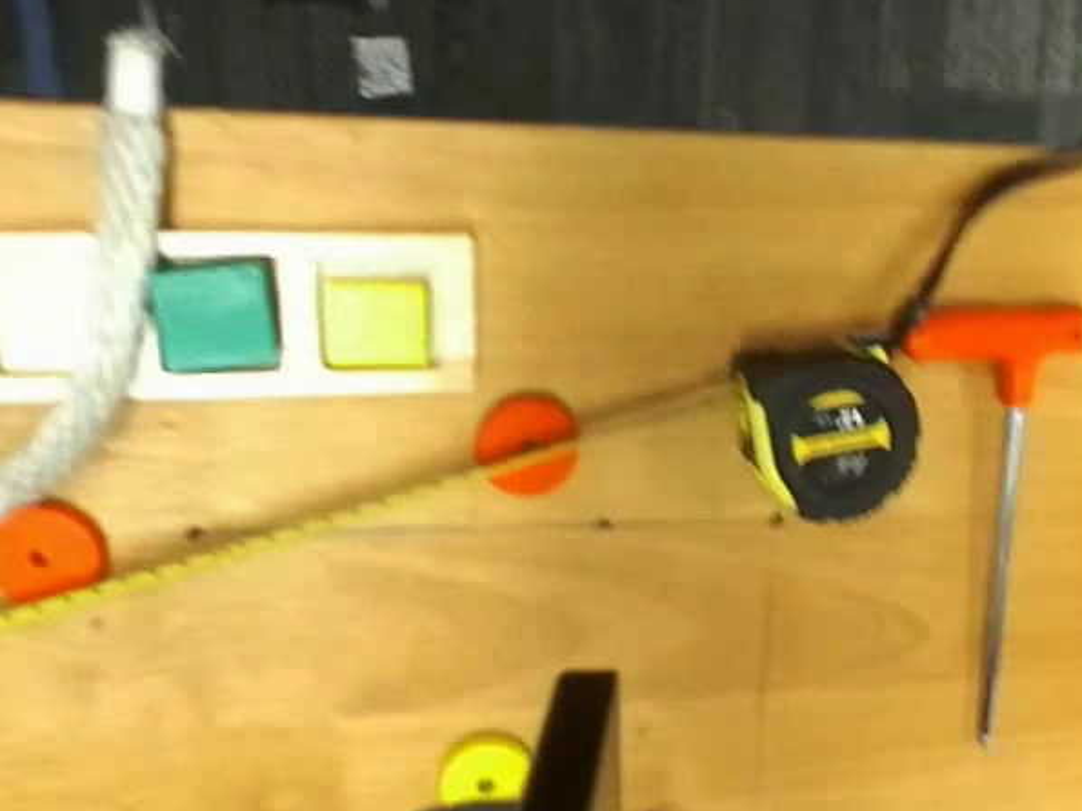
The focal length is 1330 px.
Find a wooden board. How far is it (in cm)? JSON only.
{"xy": [228, 717], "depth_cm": 49.4}
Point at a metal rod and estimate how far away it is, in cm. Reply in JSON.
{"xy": [1011, 440], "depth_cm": 52.4}
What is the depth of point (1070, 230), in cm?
50.9
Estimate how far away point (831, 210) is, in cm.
48.5
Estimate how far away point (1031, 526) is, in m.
0.548
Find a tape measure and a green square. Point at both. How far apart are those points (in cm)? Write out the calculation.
Tape measure: pixel (826, 399), depth ~ 47.1 cm
Green square: pixel (211, 295), depth ~ 42.4 cm
Difference across the image ~ 20.0 cm
Depth difference = 47.1 - 42.4 = 4.7 cm
Straight-line distance = sqrt(difference across the image**2 + depth difference**2) = sqrt(20.0**2 + 4.7**2) = 20.5 cm
